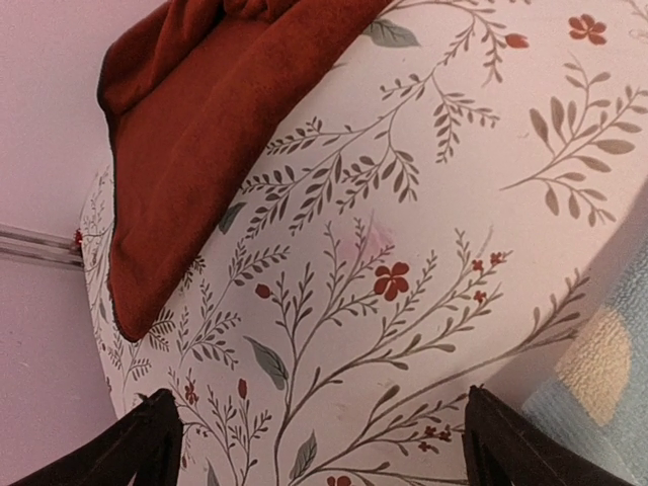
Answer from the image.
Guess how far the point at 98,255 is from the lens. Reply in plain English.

Somewhere near 0.299 m.

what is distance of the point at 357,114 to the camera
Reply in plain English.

Maybe 0.144 m.

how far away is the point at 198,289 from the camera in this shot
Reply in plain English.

I'd estimate 0.188 m.

